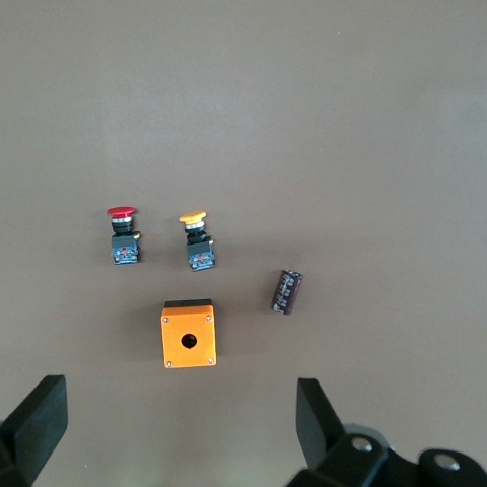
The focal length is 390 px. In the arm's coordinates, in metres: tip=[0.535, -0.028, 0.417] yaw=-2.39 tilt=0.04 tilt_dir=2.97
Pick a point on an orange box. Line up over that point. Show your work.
Orange box: at (187, 320)
Where the gripper would land: (193, 245)
Offset right in the picture ≈ -0.010 m
Offset up in the picture ≈ -0.097 m
Picture right, in the arm's axes = (cos(yaw), sin(yaw)) = (cos(-2.39), sin(-2.39)) = (-0.731, -0.683)
Picture up, in the arm's axes = (-sin(yaw), cos(yaw)) = (0.683, -0.731)
Move = offset right × picture right + offset up × picture up = -0.010 × (-0.731, -0.683) + (-0.097) × (0.683, -0.731) = (-0.059, 0.078) m
Target = tip + move = (0.535, -0.028) + (-0.059, 0.078) = (0.476, 0.050) m
Length of the move = √((-0.059)² + 0.078²) = 0.098 m
Lined up already (within 0.02 m)? 0.098 ≥ 0.02, so no
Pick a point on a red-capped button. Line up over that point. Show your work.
Red-capped button: at (120, 212)
Where the gripper would land: (193, 245)
Offset right in the picture ≈ -0.101 m
Offset up in the picture ≈ 0.048 m
Picture right, in the arm's axes = (cos(yaw), sin(yaw)) = (cos(-2.39), sin(-2.39)) = (-0.731, -0.683)
Picture up, in the arm's axes = (-sin(yaw), cos(yaw)) = (0.683, -0.731)
Move = offset right × picture right + offset up × picture up = -0.101 × (-0.731, -0.683) + 0.048 × (0.683, -0.731) = (0.107, 0.034) m
Target = tip + move = (0.535, -0.028) + (0.107, 0.034) = (0.642, 0.006) m
Length of the move = √(0.107² + 0.034²) = 0.112 m
Lined up already (within 0.02 m)? 0.112 ≥ 0.02, so no
